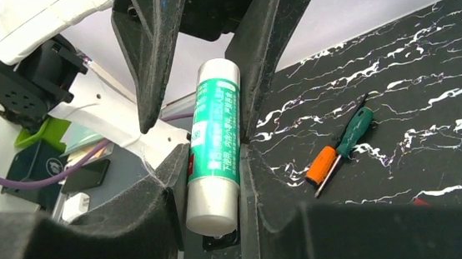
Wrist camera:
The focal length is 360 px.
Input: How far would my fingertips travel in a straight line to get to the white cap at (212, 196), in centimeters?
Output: 3.1 centimetres
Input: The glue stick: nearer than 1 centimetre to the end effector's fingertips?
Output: nope
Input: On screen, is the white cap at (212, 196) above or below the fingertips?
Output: below
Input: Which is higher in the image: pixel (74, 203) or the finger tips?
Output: the finger tips
